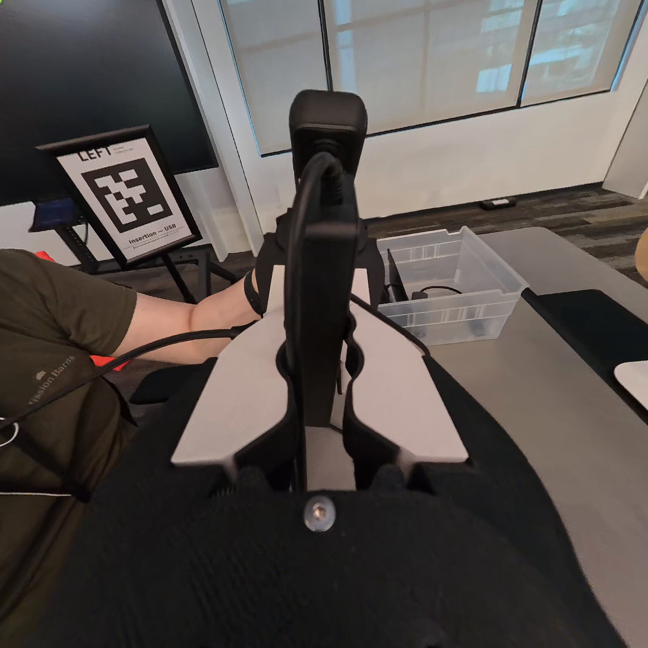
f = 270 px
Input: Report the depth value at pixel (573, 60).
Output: 211.9 cm
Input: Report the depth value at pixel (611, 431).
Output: 29.4 cm
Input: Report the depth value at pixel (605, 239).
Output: 191.2 cm
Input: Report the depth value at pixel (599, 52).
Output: 208.8 cm
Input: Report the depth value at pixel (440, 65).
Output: 215.7 cm
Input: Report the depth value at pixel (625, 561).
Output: 21.9 cm
